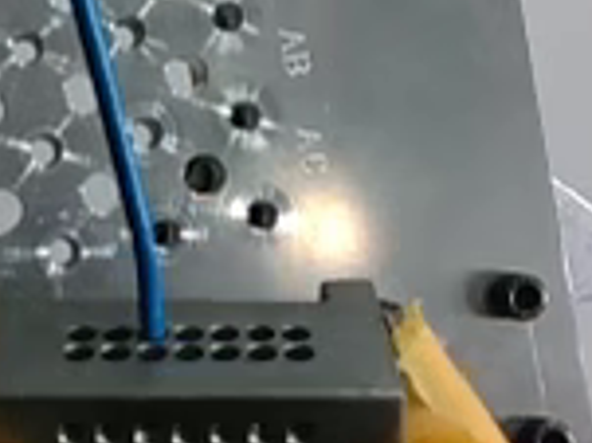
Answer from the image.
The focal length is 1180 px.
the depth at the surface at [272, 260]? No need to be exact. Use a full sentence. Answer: The surface at [272, 260] lies at roughly 9 inches from the camera.
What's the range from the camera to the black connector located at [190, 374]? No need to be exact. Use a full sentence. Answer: The distance from the camera to the black connector located at [190, 374] is 4 inches.
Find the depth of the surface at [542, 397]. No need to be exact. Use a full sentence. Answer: The surface at [542, 397] lies at roughly 10 inches from the camera.
